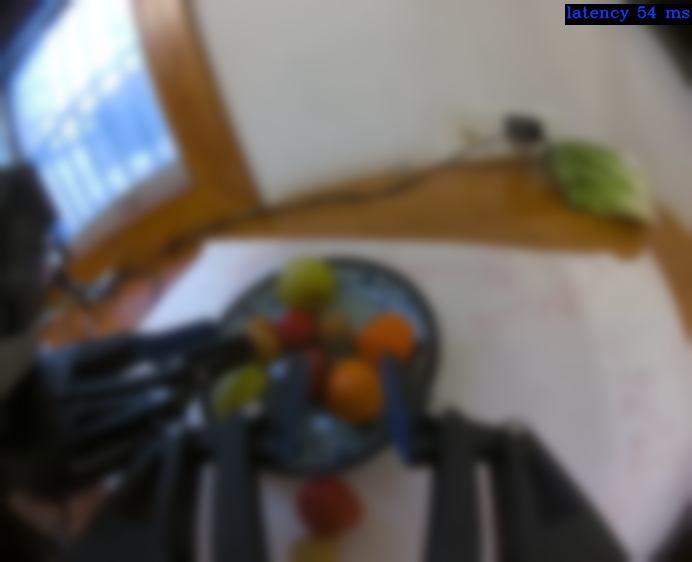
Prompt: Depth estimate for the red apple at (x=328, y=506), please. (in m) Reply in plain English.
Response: From the viewpoint of this photo, the red apple at (x=328, y=506) is 0.092 meters away.

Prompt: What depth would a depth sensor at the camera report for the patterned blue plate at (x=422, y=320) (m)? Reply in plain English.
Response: The camera is separated from the patterned blue plate at (x=422, y=320) by 0.170 meters.

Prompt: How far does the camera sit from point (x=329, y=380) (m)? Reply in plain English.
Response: The camera sees point (x=329, y=380) at a depth of 0.139 meters.

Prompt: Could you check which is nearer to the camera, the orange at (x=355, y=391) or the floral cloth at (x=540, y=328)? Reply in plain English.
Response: Out of the orange at (x=355, y=391) and the floral cloth at (x=540, y=328), closest to the camera is the orange.

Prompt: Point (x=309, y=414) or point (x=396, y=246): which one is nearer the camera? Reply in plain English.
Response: When point (x=309, y=414) and point (x=396, y=246) are compared by distance to the camera, the closer is point (x=309, y=414).

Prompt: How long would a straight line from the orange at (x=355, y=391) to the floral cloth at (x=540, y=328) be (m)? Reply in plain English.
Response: The distance of the orange at (x=355, y=391) from the floral cloth at (x=540, y=328) is about 0.140 meters.

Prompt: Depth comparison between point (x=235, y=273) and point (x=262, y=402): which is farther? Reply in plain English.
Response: Comparing point (x=262, y=402) and point (x=235, y=273), the more distant object is point (x=235, y=273).

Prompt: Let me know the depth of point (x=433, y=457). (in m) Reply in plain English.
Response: The estimated depth of point (x=433, y=457) from the camera is 0.065 meters.

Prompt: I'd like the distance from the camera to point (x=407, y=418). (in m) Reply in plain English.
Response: The distance from the camera to point (x=407, y=418) is 0.075 meters.

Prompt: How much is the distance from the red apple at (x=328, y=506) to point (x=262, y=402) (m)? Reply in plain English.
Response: The distance separating the red apple at (x=328, y=506) and point (x=262, y=402) is roughly 0.064 meters.

